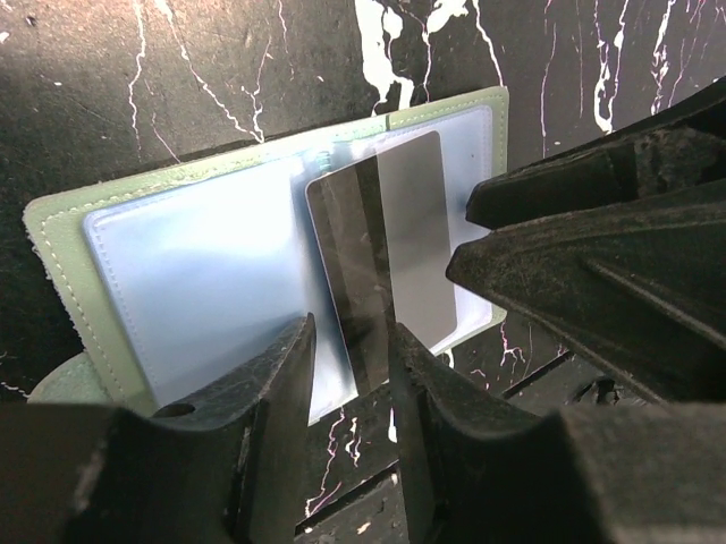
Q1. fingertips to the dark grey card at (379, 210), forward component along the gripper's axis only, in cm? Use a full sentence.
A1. The gripper's remaining advance to be level with the dark grey card at (379, 210) is 3.2 centimetres.

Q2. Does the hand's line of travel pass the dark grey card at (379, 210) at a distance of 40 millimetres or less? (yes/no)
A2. Yes

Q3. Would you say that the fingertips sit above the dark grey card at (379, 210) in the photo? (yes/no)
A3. No.

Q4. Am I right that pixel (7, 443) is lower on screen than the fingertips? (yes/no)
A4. Yes.

